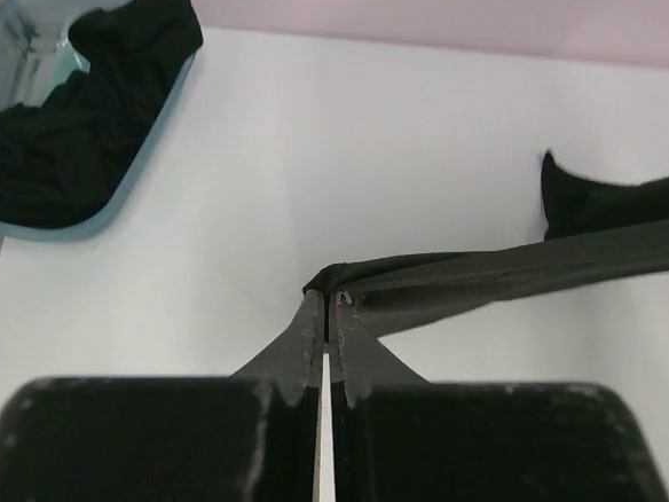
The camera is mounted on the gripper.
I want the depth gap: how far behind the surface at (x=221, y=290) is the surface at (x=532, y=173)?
About 12.5 cm
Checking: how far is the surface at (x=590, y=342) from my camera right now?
About 57.7 cm
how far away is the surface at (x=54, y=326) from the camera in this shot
About 50.0 cm
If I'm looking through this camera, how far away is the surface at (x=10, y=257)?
About 52.2 cm
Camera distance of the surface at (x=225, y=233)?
About 56.7 cm
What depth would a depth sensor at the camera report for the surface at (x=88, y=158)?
About 52.7 cm
